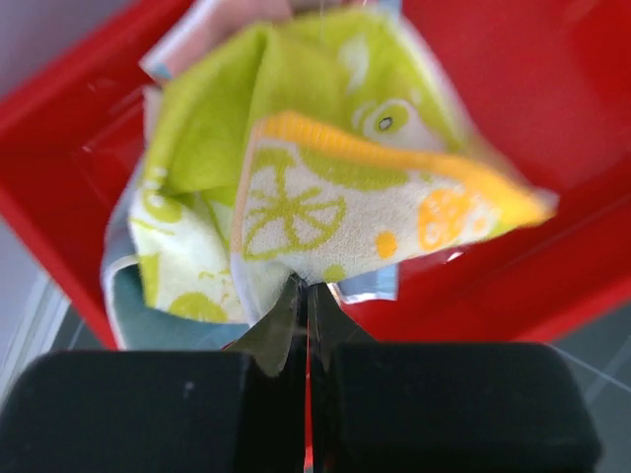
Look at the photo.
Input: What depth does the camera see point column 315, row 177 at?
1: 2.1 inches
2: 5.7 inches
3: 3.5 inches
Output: 2
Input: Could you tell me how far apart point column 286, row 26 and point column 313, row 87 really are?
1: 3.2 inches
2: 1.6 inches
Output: 2
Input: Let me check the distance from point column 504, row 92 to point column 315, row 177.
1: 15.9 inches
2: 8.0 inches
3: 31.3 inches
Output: 2
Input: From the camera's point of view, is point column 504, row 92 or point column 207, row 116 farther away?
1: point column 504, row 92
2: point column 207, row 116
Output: 1
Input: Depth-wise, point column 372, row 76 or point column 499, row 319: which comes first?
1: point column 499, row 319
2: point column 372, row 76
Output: 2
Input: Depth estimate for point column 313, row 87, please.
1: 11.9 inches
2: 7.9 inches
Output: 2
